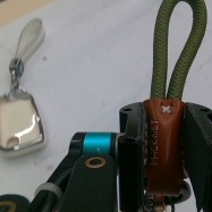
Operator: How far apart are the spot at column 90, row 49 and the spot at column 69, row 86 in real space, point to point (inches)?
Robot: about 2.6 inches
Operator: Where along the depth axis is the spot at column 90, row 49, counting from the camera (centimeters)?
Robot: about 32.1 centimeters
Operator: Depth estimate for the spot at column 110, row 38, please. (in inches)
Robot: about 13.0 inches
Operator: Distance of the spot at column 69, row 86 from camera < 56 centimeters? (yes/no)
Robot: yes
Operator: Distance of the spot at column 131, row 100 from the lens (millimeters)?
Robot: about 268 millimeters
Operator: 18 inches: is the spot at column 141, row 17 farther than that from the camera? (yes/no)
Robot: no
